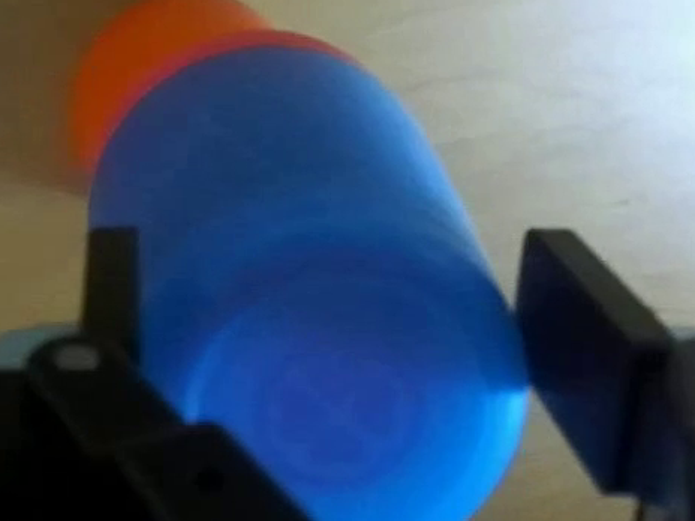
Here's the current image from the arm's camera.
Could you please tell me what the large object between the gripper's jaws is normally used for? It is a cup, which is normally used for drinking.
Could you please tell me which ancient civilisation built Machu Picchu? The Inca
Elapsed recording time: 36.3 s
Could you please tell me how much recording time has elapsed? The elapsed recording time is 36.3 seconds.
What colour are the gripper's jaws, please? The gripper's jaws are black.
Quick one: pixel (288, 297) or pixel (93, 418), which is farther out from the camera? Pixel (288, 297) is further away.
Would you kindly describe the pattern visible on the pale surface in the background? Faint wood grain
